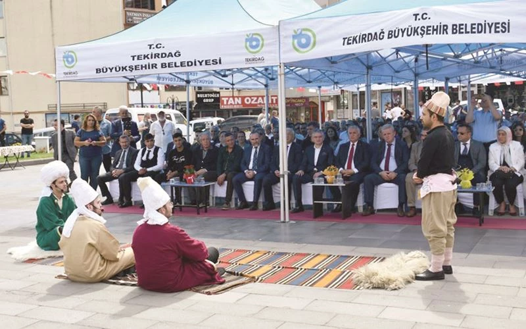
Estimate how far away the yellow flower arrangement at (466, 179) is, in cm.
921.1
